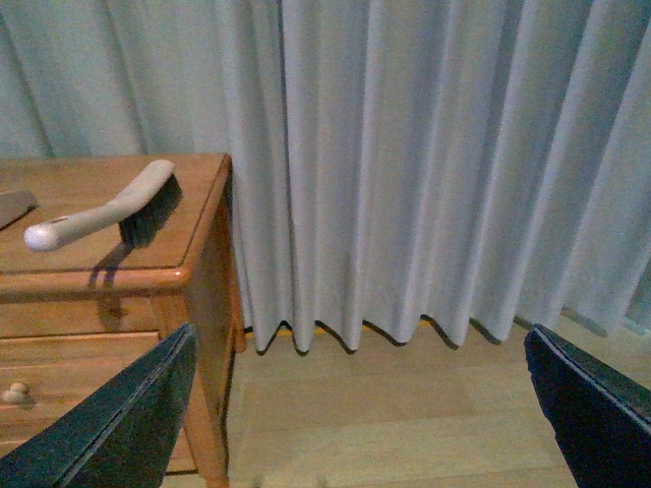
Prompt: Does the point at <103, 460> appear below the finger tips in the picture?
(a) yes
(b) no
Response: a

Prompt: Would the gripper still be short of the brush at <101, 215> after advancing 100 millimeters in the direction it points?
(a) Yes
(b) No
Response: a

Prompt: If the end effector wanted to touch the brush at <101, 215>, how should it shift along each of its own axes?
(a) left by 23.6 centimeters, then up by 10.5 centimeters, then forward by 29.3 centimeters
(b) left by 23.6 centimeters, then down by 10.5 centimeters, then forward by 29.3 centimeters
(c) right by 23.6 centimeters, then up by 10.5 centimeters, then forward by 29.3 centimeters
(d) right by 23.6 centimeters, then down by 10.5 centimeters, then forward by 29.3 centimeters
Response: b

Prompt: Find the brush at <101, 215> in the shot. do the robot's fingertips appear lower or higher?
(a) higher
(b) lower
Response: b

